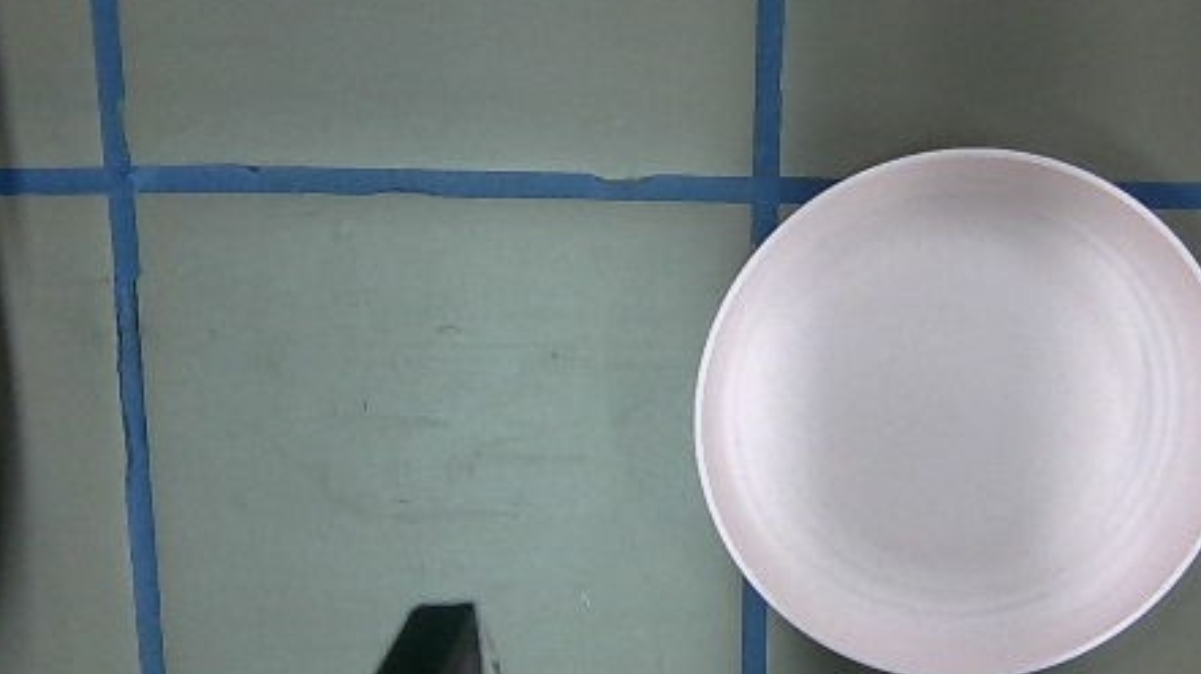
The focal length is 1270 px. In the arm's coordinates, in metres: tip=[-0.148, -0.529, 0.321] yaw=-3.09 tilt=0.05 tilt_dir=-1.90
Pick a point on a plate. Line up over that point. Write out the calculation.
Plate: at (968, 411)
Where the gripper would land: (804, 293)
Error right in the image ≈ 0.062 m
Error up in the image ≈ -0.047 m
Image right, in the arm's axes = (cos(yaw), sin(yaw)) = (cos(-3.09), sin(-3.09)) = (-0.999, -0.052)
Image up, in the arm's axes = (-sin(yaw), cos(yaw)) = (0.052, -0.999)
Move = error right × image right + error up × image up = 0.062 × (-0.999, -0.052) + (-0.047) × (0.052, -0.999) = (-0.064, 0.044) m
Target = tip + move = (-0.148, -0.529) + (-0.064, 0.044) = (-0.212, -0.485) m
Length of the move = √((-0.064)² + 0.044²) = 0.078 m
Lined up before moving (within 0.02 m)? 0.078 ≥ 0.02, so no
